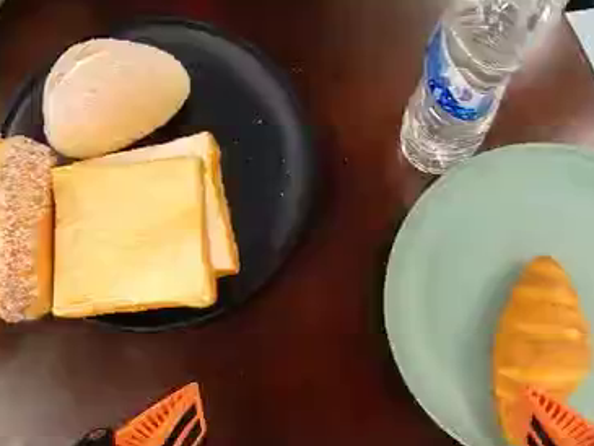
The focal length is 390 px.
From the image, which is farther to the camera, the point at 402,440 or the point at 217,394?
the point at 217,394

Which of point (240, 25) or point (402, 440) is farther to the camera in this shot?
point (240, 25)

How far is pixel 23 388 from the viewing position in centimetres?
32.0

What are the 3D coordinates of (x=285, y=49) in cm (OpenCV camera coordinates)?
(-0.7, -14.6, 37.4)

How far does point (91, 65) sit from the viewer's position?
320 mm

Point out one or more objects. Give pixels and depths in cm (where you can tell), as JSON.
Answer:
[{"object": "black plate", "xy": [283, 134], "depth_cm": 34.4}, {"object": "green plate", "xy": [454, 264], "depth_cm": 29.6}, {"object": "water bottle", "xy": [471, 52]}, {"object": "orange-brown croissant", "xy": [544, 332], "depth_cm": 24.1}]

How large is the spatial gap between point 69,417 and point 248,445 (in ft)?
0.466

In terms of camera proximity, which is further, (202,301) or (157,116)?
(157,116)

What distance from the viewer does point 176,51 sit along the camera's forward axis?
375 millimetres

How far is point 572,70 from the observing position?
1.106 feet

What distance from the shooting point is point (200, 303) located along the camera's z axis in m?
0.286

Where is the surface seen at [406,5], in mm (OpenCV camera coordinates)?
(99, -190, 373)

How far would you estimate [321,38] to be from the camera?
14.71 inches

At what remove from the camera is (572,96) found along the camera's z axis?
0.330 m

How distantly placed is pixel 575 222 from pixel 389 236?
15.3 centimetres

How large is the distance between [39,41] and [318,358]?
36.7cm

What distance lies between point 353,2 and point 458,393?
34.7 centimetres

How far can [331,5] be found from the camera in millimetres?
381
